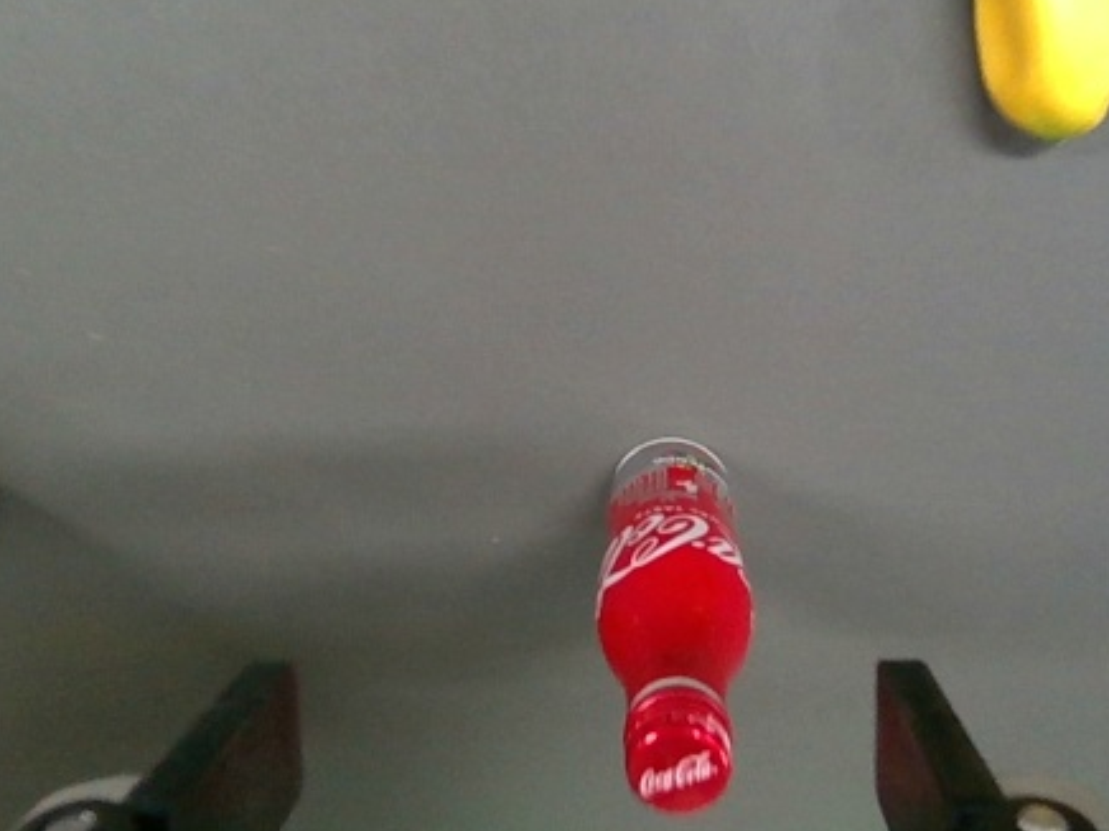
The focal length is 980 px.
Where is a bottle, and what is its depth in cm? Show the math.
Location: (672, 590)
Edges: (599, 626), (751, 626)
Apparent size = 751 - 599 = 152 px
Real size ≈ 4.6 cm
Distance from the camera = focal length · real size / apparent size = 980 · 4.6 / 152 = 29.7 cm
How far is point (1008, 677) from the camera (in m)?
0.445
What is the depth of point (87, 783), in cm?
45.5
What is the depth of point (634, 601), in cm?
29.7
